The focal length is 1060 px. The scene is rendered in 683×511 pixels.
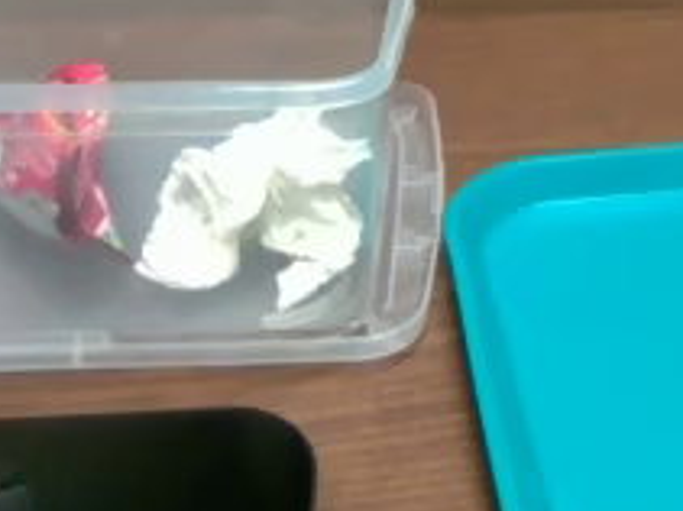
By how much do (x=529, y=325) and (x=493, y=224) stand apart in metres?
0.058

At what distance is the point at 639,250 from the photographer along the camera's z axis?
0.393 meters

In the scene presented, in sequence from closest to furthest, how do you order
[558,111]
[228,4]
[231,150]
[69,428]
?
[69,428] → [231,150] → [228,4] → [558,111]

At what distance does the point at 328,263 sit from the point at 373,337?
0.033m

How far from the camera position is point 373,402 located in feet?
1.146

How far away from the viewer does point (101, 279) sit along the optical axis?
0.360 meters

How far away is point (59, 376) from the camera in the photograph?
372 millimetres

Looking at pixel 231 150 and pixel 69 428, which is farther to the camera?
pixel 231 150

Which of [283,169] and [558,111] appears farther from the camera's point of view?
[558,111]

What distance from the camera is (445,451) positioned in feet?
1.081

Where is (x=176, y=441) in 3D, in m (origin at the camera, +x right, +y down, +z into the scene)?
(-0.041, 0.048, 0.294)

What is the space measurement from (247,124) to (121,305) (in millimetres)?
90

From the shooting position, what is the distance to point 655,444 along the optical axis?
0.317 meters

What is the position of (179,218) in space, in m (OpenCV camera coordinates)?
(-0.049, -0.013, 0.347)

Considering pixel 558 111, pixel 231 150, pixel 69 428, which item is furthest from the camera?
pixel 558 111

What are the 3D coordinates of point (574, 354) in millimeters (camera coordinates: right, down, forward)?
(79, 33, 352)

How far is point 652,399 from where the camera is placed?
13.07 inches

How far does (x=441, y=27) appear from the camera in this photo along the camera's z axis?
0.578m

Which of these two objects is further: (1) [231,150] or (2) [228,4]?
(2) [228,4]

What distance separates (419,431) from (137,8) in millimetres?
231

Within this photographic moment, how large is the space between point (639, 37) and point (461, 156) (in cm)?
16.1

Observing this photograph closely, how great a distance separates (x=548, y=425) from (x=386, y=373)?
0.060 m

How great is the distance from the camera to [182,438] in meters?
0.293
